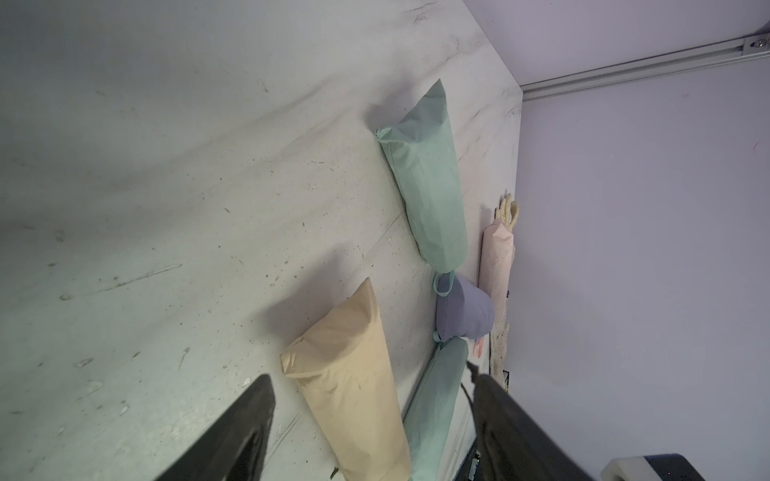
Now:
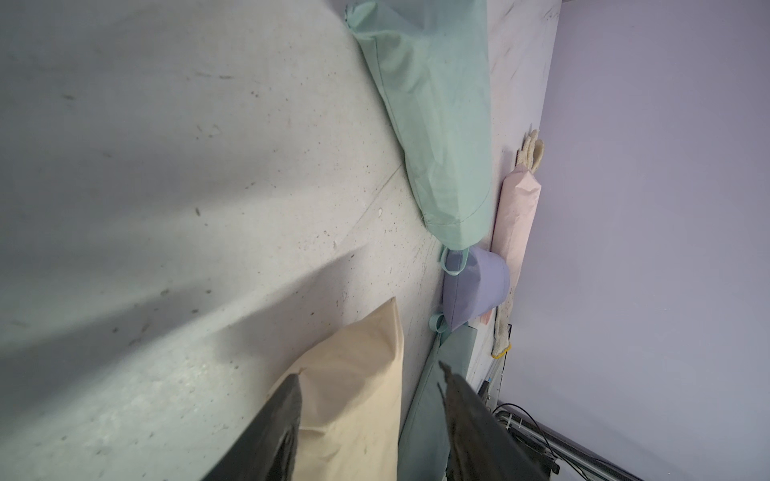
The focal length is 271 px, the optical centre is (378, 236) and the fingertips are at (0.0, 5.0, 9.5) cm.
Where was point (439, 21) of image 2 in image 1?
[423, 135]
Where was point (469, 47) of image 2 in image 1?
[440, 146]
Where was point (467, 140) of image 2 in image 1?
[444, 196]
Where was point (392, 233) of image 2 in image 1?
[397, 255]
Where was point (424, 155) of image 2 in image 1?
[417, 204]
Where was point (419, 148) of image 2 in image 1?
[414, 199]
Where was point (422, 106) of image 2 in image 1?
[415, 176]
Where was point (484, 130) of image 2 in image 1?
[455, 191]
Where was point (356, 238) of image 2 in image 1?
[375, 254]
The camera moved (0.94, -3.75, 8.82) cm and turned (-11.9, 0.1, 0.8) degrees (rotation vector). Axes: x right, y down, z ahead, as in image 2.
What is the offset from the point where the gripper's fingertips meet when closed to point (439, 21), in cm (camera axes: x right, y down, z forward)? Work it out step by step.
In image 1: (423, 135)
Lens distortion: small
Corrected for the turn = (423, 135) rotated by (11.9, -0.1, -0.8) degrees = (425, 64)
Shift in y = 64 - 21 = 43 px
Pixels from centre = 64 - 236 = -172 px
Depth = (focal length × move down - pixels from centre × move ahead) / shift = (271 × (-3.75) - (-172) × 8.82) / 43 = (-1016.25 - (-1517.04)) / 43 = 500.79 / 43 = 11.6 cm
Right of the camera ≈ 2.6 cm
Down from the camera ≈ -8.7 cm
Offset = (right, down, depth) - fingertips = (2.6, -8.7, 11.6) - (0.0, 5.0, 9.5) = (2.6, -13.7, 2.1) cm
Would closing now pinch that exact spot? no
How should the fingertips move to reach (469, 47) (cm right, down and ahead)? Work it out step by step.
In image 1: (440, 146)
Lens distortion: small
Corrected for the turn = (440, 146) rotated by (11.9, -0.1, -0.8) degrees = (444, 77)
Shift in y = 77 - 47 = 30 px
Pixels from centre = 77 - 236 = -159 px
Depth = (focal length × move down - pixels from centre × move ahead) / shift = (271 × (-3.75) - (-159) × 8.82) / 30 = (-1016.25 - (-1402.38)) / 30 = 386.13 / 30 = 12.9 cm
Right of the camera ≈ 4.4 cm
Down from the camera ≈ -8.4 cm
Offset = (right, down, depth) - fingertips = (4.4, -8.4, 12.9) - (0.0, 5.0, 9.5) = (4.4, -13.4, 3.4) cm
Would closing now pinch that exact spot? no
